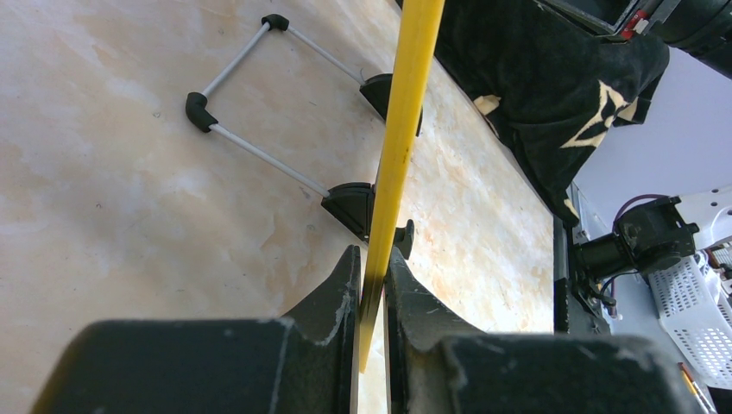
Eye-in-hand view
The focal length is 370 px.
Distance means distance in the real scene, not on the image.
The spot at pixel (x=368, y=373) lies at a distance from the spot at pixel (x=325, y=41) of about three hundred three millimetres.
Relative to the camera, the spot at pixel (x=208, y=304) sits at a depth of one hundred seventy-eight millimetres.
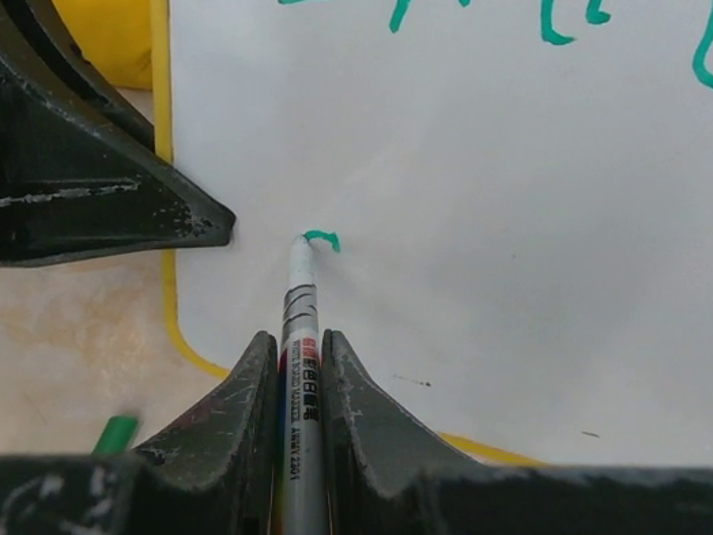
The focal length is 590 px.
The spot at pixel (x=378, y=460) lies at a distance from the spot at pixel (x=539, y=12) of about one hundred twenty-eight millimetres.
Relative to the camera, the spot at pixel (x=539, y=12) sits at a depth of one hundred fifty-three millimetres.
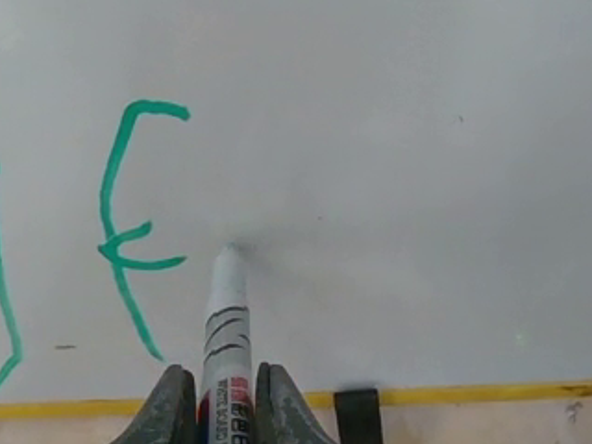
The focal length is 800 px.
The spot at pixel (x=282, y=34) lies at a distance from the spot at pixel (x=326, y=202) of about forty-five millimetres.
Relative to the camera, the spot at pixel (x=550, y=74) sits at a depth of one hundred eighty-six millimetres.
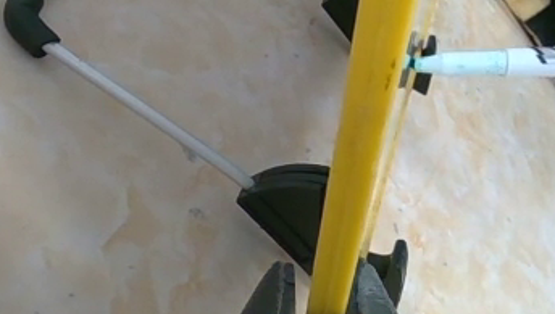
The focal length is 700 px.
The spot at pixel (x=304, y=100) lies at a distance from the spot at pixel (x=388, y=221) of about sixty-nine millimetres.
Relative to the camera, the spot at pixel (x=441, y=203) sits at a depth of three hundred sixty-seven millimetres.
